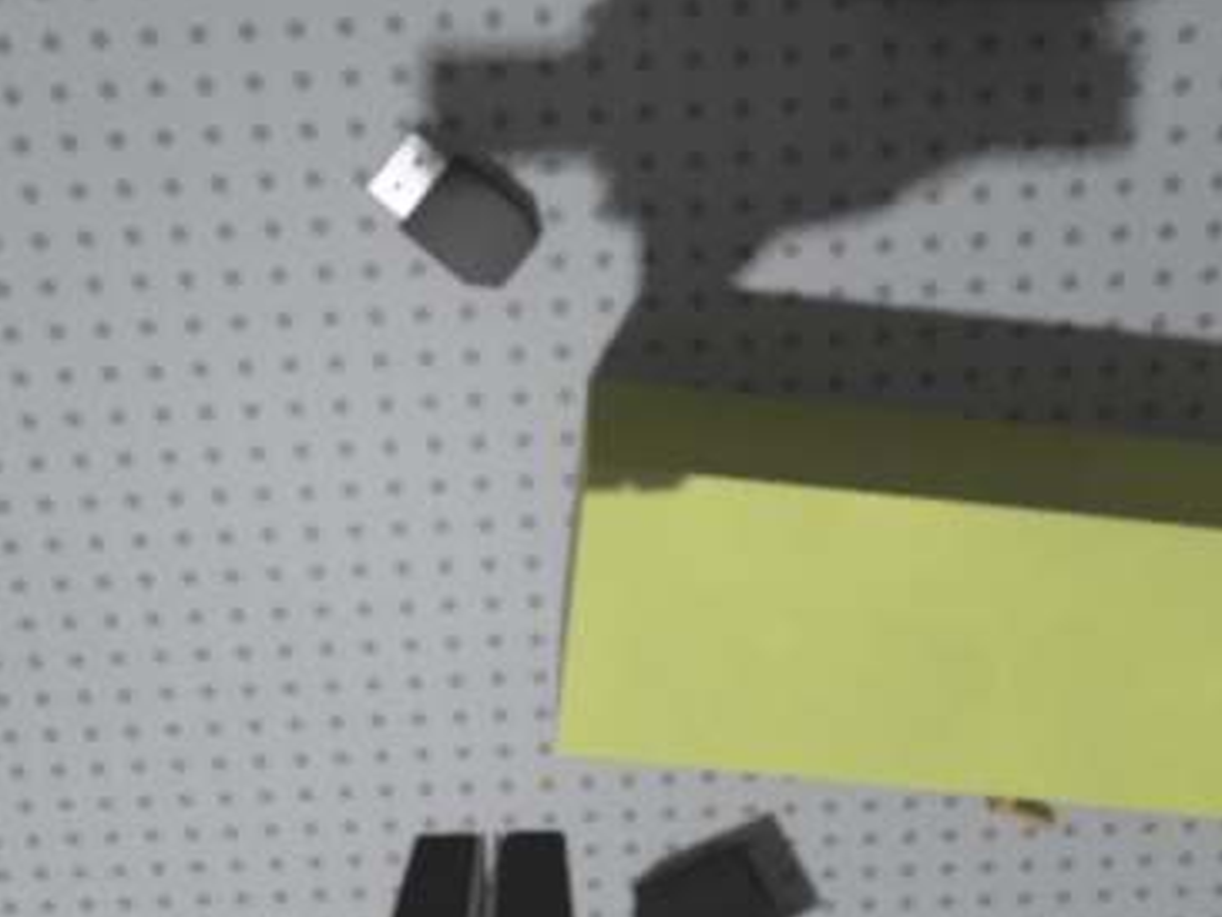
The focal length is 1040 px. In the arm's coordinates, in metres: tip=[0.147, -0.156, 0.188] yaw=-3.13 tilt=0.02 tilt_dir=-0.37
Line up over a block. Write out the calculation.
Block: at (981, 609)
Spot straight below the gripper: (541, 481)
Error right in the image ≈ 0.077 m
Error up in the image ≈ -0.004 m
Image right, in the arm's axes = (cos(yaw), sin(yaw)) = (cos(-3.13), sin(-3.13)) = (-1.000, -0.012)
Image up, in the arm's axes = (-sin(yaw), cos(yaw)) = (0.012, -1.000)
Move = error right × image right + error up × image up = 0.077 × (-1.000, -0.012) + (-0.004) × (0.012, -1.000) = (-0.077, 0.003) m
New position = tip + move = (0.147, -0.156) + (-0.077, 0.003) = (0.070, -0.153) m
Distance to move = √((-0.077)² + 0.003²) = 0.077 m
Already lined up (within 0.02 m)? 0.077 ≥ 0.02, so no
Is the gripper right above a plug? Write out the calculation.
Plug: at (458, 213)
Spot straight below the gripper: (541, 481)
Error right in the image ≈ -0.014 m
Error up in the image ≈ 0.060 m
Image right, in the arm's axes = (cos(yaw), sin(yaw)) = (cos(-3.13), sin(-3.13)) = (-1.000, -0.012)
Image up, in the arm's axes = (-sin(yaw), cos(yaw)) = (0.012, -1.000)
Move = error right × image right + error up × image up = -0.014 × (-1.000, -0.012) + 0.060 × (0.012, -1.000) = (0.015, -0.060) m
New position = tip + move = (0.147, -0.156) + (0.015, -0.060) = (0.162, -0.216) m
Distance to move = √(0.015² + (-0.060)²) = 0.062 m
Lined up (within 0.02 m)? 0.062 ≥ 0.02, so no
